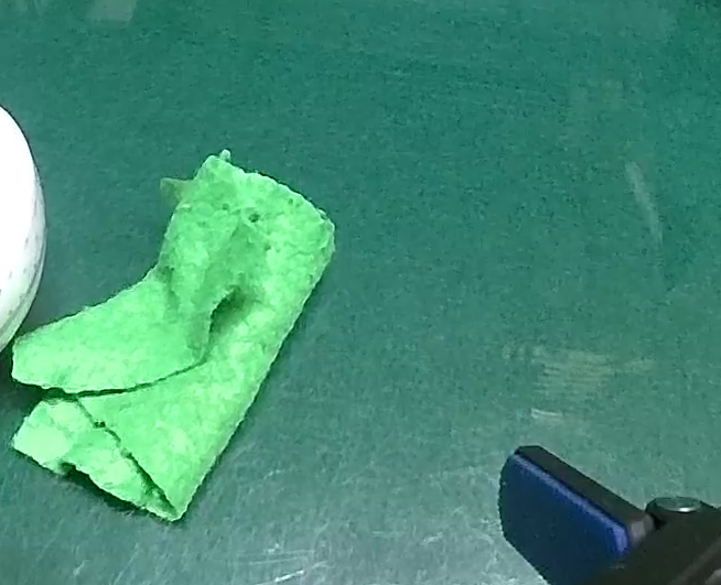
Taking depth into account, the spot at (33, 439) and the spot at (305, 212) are 0.106 m apart.
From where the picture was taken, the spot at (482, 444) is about 0.241 m away.
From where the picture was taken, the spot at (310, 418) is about 0.242 m away.
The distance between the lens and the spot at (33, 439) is 0.228 m.
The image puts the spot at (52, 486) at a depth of 0.225 m.
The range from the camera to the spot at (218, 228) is 0.236 m.
